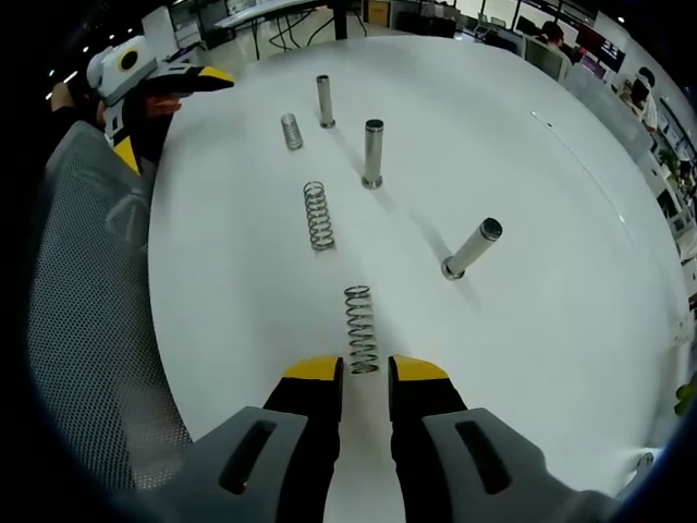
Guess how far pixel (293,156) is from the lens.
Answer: about 7.5 in
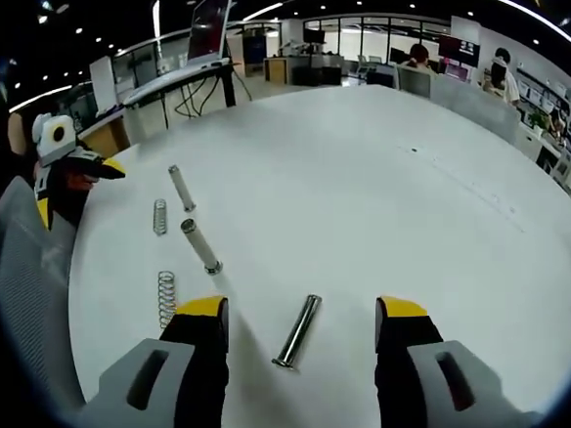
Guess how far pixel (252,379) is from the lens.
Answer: about 4.1 in
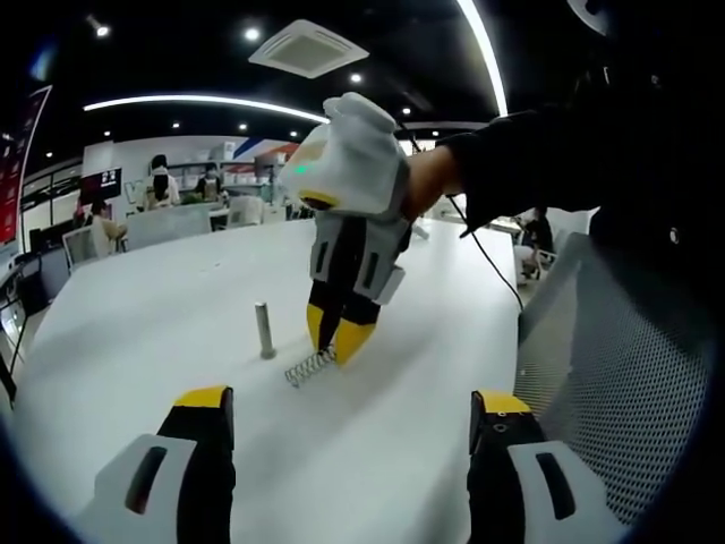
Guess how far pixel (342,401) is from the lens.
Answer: about 7.0 in
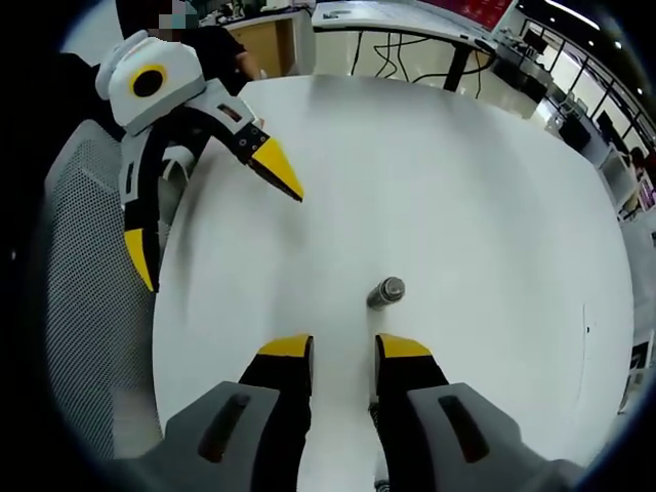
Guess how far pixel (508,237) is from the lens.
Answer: about 7.5 in
